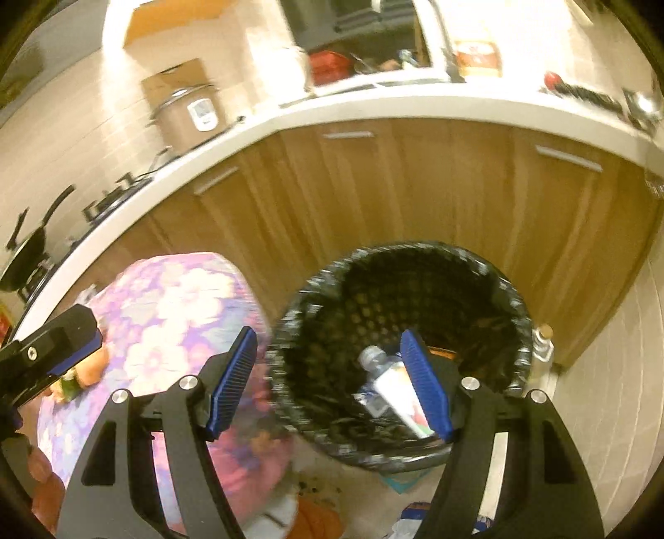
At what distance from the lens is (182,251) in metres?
0.598

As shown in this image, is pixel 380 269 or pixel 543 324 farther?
pixel 543 324

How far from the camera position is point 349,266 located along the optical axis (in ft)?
1.065

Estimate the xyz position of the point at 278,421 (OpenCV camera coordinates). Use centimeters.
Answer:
(-5.5, 15.9, 23.1)

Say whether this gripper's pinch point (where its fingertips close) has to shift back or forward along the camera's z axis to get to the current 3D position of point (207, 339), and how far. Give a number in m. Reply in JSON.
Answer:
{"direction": "forward", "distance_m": 0.088}

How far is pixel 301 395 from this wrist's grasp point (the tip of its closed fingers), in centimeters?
13.2

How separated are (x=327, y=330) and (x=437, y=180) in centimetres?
40.5

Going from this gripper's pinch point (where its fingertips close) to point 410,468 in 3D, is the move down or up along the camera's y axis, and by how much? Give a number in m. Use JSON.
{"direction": "down", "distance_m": 0.107}

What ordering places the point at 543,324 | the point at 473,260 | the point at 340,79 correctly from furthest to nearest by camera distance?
the point at 340,79 → the point at 543,324 → the point at 473,260

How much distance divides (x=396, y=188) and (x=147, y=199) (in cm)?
60.6

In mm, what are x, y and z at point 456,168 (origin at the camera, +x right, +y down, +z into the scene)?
(255, -208, 449)

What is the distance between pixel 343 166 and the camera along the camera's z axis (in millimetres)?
645

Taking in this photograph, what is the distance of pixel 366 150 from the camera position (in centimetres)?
56.4

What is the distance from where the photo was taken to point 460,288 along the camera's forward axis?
289 mm

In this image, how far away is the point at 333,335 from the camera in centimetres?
31.9

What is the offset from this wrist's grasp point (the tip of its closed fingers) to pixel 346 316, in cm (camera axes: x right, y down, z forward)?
(1.9, 2.4, 20.5)

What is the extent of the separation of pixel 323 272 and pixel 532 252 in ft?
1.547

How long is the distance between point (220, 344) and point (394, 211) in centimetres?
55.5

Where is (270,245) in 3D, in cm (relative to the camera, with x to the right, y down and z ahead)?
(-20.1, -8.2, 82.3)

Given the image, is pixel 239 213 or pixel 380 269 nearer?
pixel 380 269

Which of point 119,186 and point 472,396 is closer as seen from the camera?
point 472,396

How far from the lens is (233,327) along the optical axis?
0.238m

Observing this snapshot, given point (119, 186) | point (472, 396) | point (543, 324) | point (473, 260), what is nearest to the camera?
point (472, 396)

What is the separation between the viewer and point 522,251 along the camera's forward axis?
456mm

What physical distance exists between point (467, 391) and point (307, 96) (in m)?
0.981

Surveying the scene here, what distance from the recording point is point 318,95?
800 millimetres

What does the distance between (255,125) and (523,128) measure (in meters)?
0.667
